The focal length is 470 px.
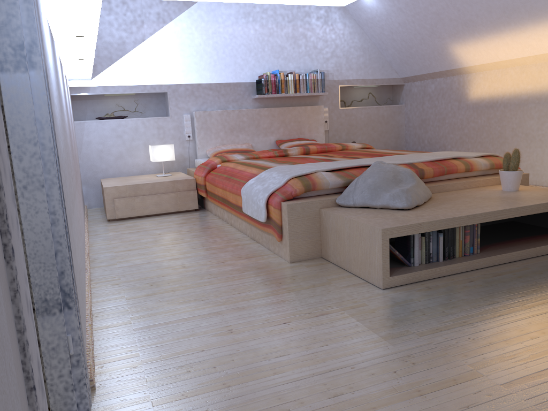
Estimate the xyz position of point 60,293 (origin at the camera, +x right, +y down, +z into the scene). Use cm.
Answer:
(-61, 25, 136)

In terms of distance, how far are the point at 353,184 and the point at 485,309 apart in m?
1.13

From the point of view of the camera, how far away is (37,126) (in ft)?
4.21

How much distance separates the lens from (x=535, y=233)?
2.97 m

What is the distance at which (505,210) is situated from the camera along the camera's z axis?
2.54 metres

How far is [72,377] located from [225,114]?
4.42 metres

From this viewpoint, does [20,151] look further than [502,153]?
No

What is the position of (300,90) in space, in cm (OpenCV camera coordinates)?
(32, -139, 572)

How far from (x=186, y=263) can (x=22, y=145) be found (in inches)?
69.3

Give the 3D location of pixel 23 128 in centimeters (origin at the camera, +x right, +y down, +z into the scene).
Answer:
(-67, -20, 126)

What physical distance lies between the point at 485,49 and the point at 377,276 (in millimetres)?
3652

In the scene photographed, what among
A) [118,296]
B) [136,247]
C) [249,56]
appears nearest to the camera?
[118,296]

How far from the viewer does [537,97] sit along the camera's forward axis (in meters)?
4.64

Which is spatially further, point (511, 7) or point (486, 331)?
point (511, 7)

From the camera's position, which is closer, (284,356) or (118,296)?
(284,356)

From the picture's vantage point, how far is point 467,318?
1940 mm

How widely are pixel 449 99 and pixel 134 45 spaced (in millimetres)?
3713

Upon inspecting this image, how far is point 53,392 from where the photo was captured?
1.39 meters

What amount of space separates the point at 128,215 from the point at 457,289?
3161mm

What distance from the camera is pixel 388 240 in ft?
7.49

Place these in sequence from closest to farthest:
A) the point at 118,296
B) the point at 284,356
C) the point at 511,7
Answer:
the point at 284,356 < the point at 118,296 < the point at 511,7

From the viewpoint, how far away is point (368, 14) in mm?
5779

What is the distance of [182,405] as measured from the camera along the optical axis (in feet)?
4.76
